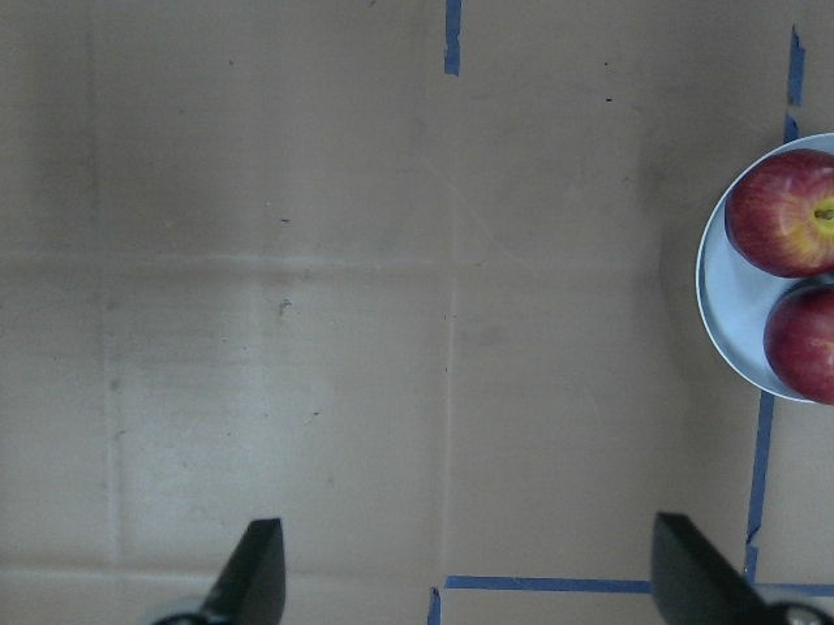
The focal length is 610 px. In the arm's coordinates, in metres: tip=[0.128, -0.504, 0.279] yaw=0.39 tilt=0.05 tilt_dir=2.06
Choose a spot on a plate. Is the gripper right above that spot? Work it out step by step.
Plate: pixel (739, 293)
Where the gripper would land: (441, 373)
Gap right in the picture ≈ 0.207 m
Gap up in the picture ≈ 0.054 m
Picture right, in the arm's axes = (cos(yaw), sin(yaw)) = (cos(0.39), sin(0.39)) = (0.925, 0.380)
Picture up, in the arm's axes = (-sin(yaw), cos(yaw)) = (-0.380, 0.925)
Move = gap right × picture right + gap up × picture up = 0.207 × (0.925, 0.380) + 0.054 × (-0.380, 0.925) = (0.171, 0.129) m
Goal = tip + move = (0.128, -0.504) + (0.171, 0.129) = (0.299, -0.375) m
Length of the move = √(0.171² + 0.129²) = 0.214 m
Lined up (within 0.02 m)? 0.214 ≥ 0.02, so no
